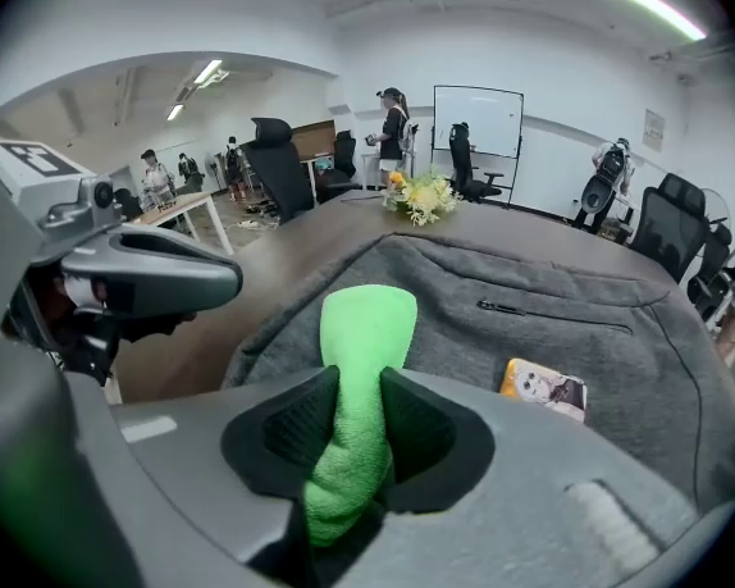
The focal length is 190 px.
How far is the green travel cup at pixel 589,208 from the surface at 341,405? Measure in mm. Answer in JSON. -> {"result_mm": null}
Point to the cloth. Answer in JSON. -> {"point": [359, 375]}
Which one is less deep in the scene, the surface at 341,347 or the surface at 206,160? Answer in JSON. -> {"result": "surface at 341,347"}
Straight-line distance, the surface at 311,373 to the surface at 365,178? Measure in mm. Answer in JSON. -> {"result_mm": 3542}
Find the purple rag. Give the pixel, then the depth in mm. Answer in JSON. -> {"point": null, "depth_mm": null}
